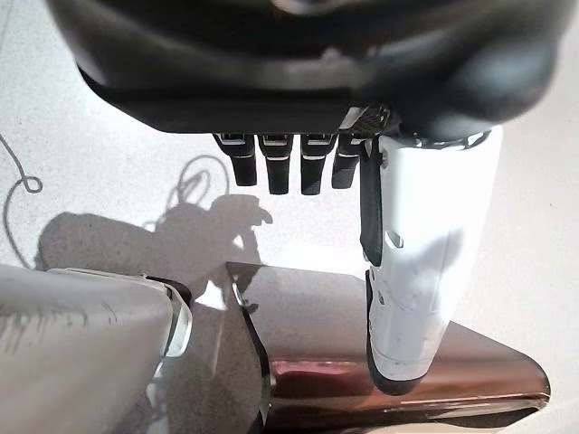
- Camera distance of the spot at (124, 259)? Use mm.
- approx. 477 mm
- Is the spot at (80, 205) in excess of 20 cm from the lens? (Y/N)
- Y
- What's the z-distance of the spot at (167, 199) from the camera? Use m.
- approx. 0.517 m
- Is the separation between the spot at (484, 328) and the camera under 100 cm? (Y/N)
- Y
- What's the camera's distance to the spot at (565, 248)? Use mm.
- approx. 804 mm
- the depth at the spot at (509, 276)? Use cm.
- approx. 72.2 cm
